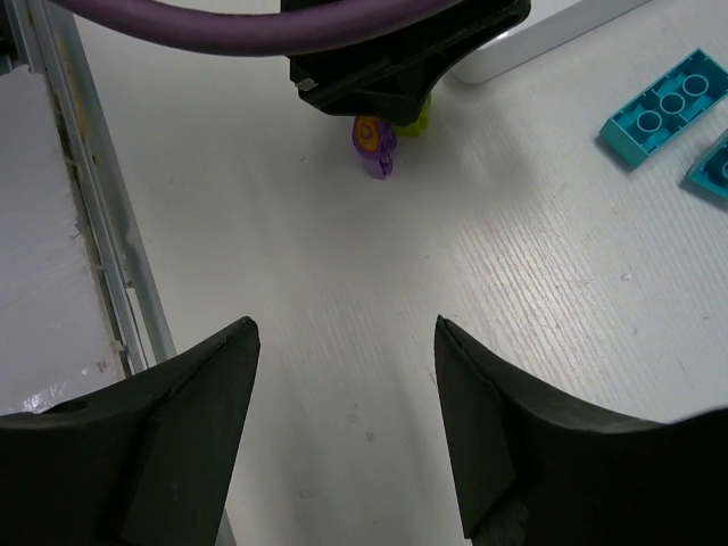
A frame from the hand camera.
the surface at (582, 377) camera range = 10 in.
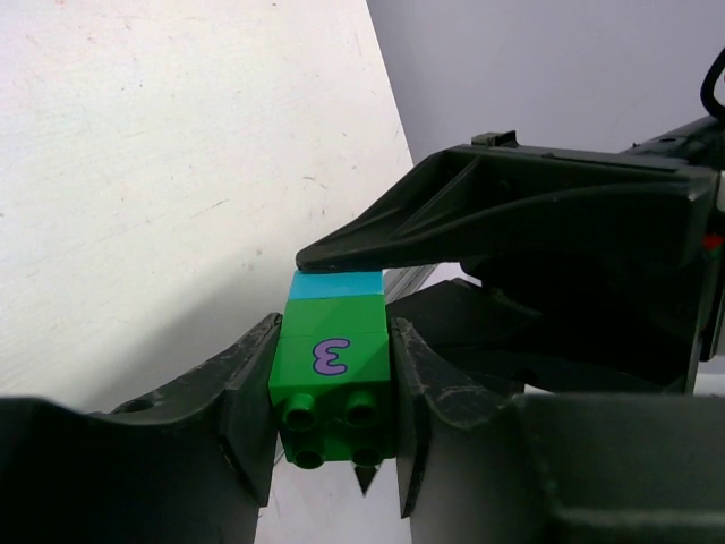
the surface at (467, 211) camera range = 7 in.
